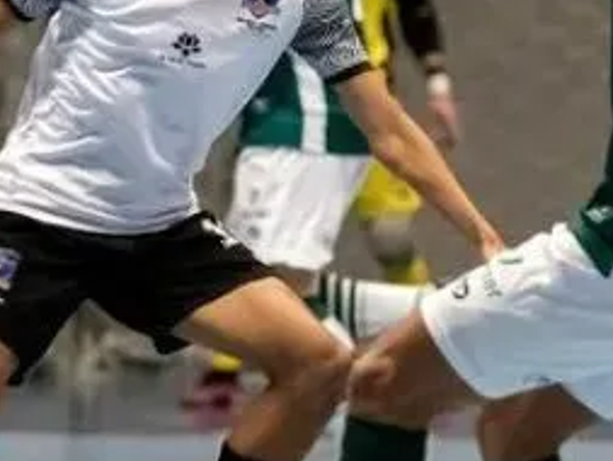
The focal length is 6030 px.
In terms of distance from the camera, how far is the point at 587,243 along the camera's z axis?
35.2 ft

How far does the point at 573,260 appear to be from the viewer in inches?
422

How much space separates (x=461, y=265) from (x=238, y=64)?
549 inches

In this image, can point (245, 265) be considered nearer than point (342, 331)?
Yes

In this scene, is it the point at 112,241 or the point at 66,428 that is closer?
the point at 112,241

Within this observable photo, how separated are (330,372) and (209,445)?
8382 mm

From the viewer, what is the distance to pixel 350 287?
17.9m

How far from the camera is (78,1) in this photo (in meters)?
13.2

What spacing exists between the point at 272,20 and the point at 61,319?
2.87 feet

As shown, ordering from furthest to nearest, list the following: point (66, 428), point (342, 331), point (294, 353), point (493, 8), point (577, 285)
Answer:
point (493, 8) > point (66, 428) > point (342, 331) > point (294, 353) > point (577, 285)

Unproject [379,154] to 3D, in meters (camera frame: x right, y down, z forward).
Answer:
(0.16, -0.17, 13.14)

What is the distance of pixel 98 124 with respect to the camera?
42.9ft

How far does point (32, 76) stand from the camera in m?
13.6

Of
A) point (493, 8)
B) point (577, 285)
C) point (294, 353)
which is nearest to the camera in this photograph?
point (577, 285)

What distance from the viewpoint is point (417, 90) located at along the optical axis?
2723 centimetres

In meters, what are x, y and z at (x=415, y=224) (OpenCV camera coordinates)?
(0.49, -0.03, 26.89)

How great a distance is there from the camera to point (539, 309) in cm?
1068

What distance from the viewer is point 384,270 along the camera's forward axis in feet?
76.1

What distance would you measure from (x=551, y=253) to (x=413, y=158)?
2221 mm

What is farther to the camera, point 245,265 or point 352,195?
point 352,195

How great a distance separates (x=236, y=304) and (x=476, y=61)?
46.3 feet

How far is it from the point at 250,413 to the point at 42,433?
8.97 m

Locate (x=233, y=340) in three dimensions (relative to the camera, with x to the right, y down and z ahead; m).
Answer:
(-0.16, 0.24, 12.96)
